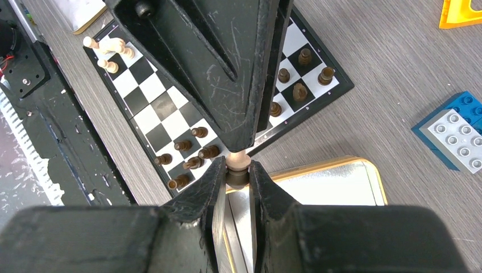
Prompt: To place a cup beside the orange triangle near (459, 16) on the side away from the dark pawn near (210, 152), should it go left or right of the orange triangle near (459, 16) in the image?
Response: Right

Prompt: Which of the dark pawn near (210, 152) or the orange triangle near (459, 16) does not have the other one to its left, from the camera's view?
Response: The dark pawn

